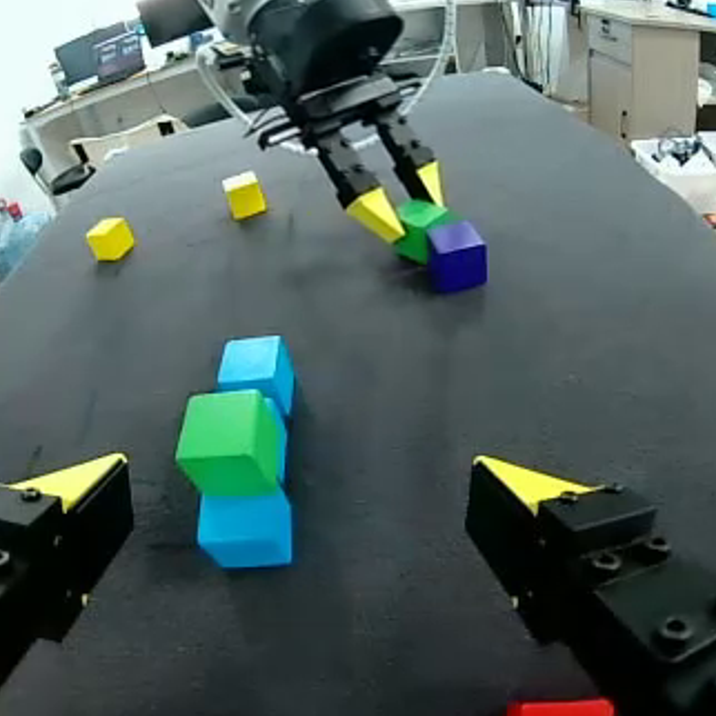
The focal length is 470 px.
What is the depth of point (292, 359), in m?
0.27
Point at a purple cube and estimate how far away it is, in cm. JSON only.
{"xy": [456, 247], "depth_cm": 26.4}
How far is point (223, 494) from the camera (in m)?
0.17
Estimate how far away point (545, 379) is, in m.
0.21
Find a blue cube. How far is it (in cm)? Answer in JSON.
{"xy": [243, 532], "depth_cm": 16.0}
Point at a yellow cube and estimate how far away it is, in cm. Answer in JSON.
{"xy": [110, 239], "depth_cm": 41.6}
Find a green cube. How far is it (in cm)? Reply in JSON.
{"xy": [227, 448], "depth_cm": 15.9}
